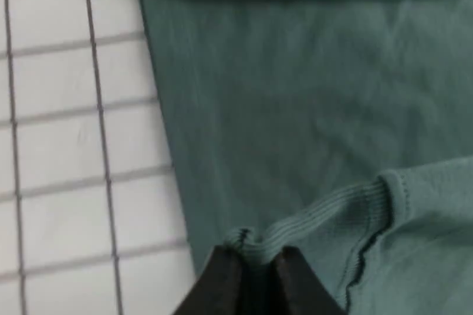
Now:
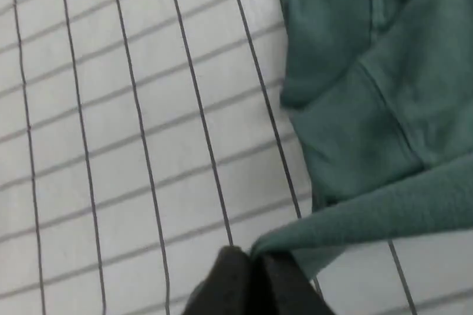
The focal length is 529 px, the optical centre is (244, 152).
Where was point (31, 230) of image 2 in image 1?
out of view
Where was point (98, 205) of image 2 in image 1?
out of view
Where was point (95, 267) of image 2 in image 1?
out of view
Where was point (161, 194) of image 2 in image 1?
out of view
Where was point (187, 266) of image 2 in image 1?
out of view
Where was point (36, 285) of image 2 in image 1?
out of view
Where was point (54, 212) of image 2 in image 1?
out of view
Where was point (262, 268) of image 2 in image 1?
on the gripper
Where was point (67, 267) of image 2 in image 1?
out of view
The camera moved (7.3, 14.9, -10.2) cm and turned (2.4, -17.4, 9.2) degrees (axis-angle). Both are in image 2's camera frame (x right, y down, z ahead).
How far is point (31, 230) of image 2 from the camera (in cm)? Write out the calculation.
Same point in image 1: out of view, so can't triangulate
Estimated depth ≈ 38.6 cm
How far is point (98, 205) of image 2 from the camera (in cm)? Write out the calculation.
Same point in image 1: out of view, so can't triangulate
Estimated depth ≈ 37.4 cm
